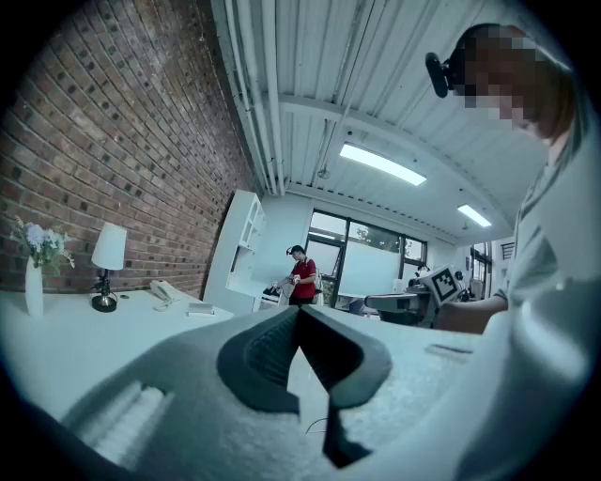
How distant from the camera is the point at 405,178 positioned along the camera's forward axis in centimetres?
151.5

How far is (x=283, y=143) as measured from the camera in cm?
187.9

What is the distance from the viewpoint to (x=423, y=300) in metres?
0.212

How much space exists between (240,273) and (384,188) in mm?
2994

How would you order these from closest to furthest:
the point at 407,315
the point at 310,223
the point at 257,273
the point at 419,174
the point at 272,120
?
the point at 407,315
the point at 272,120
the point at 419,174
the point at 257,273
the point at 310,223

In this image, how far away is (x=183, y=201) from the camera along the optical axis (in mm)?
916

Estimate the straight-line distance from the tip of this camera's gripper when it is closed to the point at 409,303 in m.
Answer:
0.247

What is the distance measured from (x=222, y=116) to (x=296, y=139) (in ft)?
3.812

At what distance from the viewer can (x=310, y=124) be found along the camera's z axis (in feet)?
5.109

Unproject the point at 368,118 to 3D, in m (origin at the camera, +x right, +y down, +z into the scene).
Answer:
(0.742, -1.297, 1.174)

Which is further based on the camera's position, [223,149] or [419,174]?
[419,174]

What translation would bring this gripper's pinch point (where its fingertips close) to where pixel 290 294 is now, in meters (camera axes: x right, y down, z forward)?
(-0.157, 0.841, 2.048)

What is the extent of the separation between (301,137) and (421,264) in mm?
4359

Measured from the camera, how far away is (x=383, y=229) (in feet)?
11.094

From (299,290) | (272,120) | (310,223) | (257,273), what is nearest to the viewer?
(272,120)

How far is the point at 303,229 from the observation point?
2.922 metres

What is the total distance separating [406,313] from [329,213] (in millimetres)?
3222

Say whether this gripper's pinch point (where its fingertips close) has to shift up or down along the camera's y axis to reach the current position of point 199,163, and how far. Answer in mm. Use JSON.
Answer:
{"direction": "up", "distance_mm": 675}

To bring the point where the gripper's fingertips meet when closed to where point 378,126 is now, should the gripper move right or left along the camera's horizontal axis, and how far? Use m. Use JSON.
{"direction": "right", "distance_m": 0.836}

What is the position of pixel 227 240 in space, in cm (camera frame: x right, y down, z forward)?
(-82.3, 1.9, 151.1)

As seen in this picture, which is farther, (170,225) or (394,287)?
(394,287)

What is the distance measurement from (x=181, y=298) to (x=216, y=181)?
1.117 metres

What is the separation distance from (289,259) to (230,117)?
7.876ft

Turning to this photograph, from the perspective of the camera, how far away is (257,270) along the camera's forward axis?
265.4cm

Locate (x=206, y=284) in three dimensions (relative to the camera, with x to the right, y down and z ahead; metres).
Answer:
(-1.144, 0.560, 1.500)

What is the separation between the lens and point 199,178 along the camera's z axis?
101.5 cm

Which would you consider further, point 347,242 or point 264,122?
point 347,242
